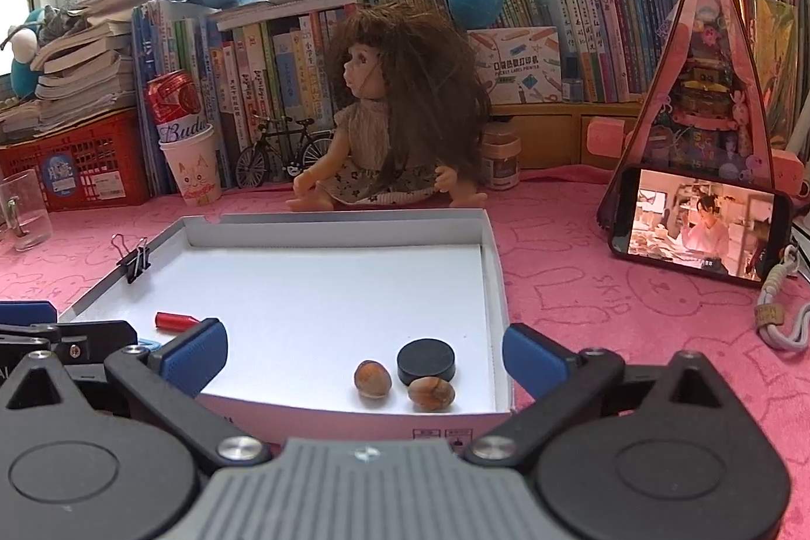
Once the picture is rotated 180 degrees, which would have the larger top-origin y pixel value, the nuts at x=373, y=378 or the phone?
The phone
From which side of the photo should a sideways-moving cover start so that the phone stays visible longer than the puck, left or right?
Left
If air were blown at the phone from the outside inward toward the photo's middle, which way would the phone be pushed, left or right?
Left
